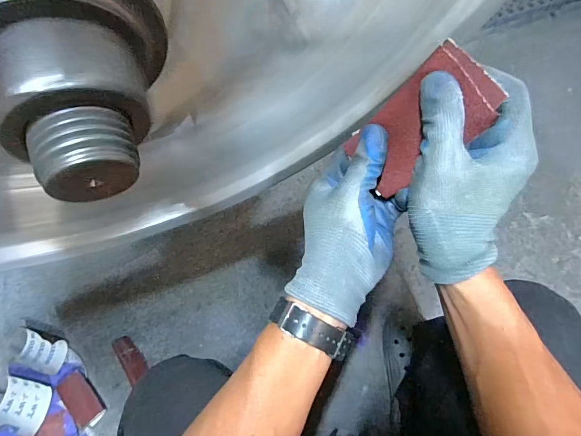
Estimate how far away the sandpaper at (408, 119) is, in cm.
30.3
